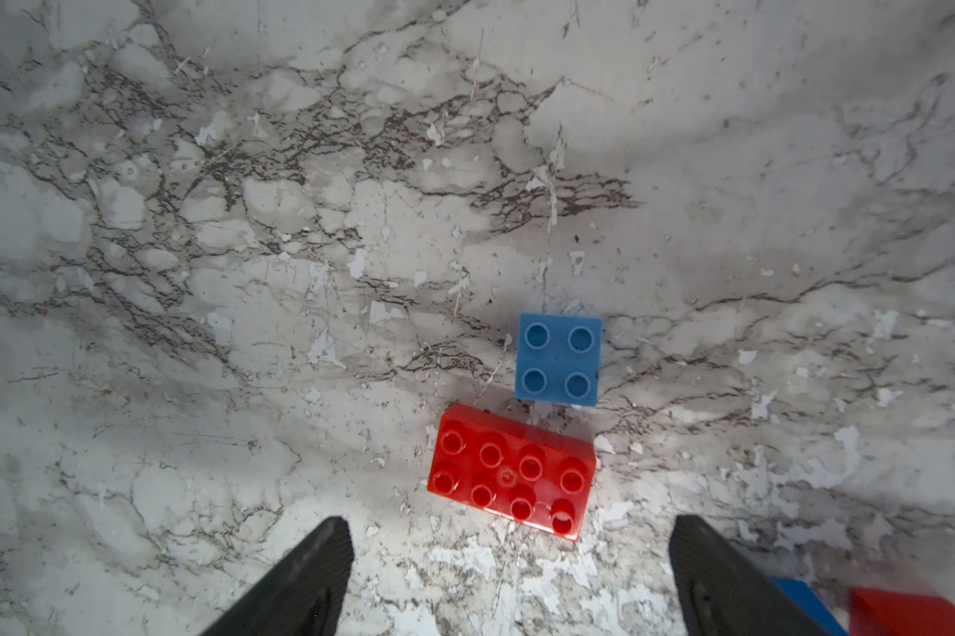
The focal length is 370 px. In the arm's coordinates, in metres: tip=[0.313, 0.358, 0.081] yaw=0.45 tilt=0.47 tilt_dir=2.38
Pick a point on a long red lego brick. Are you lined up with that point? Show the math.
Long red lego brick: pixel (519, 471)
Going straight down, the gripper lands at: (526, 468)
Offset right in the image ≈ -0.004 m
Offset up in the image ≈ -0.003 m
Image right, in the arm's axes = (cos(yaw), sin(yaw)) = (cos(0.45), sin(0.45)) = (0.900, 0.435)
Image up, in the arm's axes = (-sin(yaw), cos(yaw)) = (-0.435, 0.900)
Move = offset right * image right + offset up * image up = -0.004 * (0.900, 0.435) + (-0.003) * (-0.435, 0.900) = (-0.002, -0.004) m
Target = tip + move = (0.313, 0.358) + (-0.002, -0.004) = (0.311, 0.354) m
Distance to move = sqrt((-0.002)^2 + (-0.004)^2) = 0.004 m
Lined up (within 0.02 m)? 0.004 < 0.02, so yes
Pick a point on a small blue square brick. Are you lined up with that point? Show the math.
Small blue square brick: pixel (559, 342)
Going straight down, the gripper lands at: (526, 468)
Offset right in the image ≈ 0.012 m
Offset up in the image ≈ 0.046 m
Image right, in the arm's axes = (cos(yaw), sin(yaw)) = (cos(0.45), sin(0.45)) = (0.900, 0.435)
Image up, in the arm's axes = (-sin(yaw), cos(yaw)) = (-0.435, 0.900)
Move = offset right * image right + offset up * image up = 0.012 * (0.900, 0.435) + 0.046 * (-0.435, 0.900) = (-0.009, 0.047) m
Target = tip + move = (0.313, 0.358) + (-0.009, 0.047) = (0.304, 0.405) m
Distance to move = sqrt((-0.009)^2 + 0.047^2) = 0.048 m
Lined up (within 0.02 m)? 0.048 >= 0.02, so no
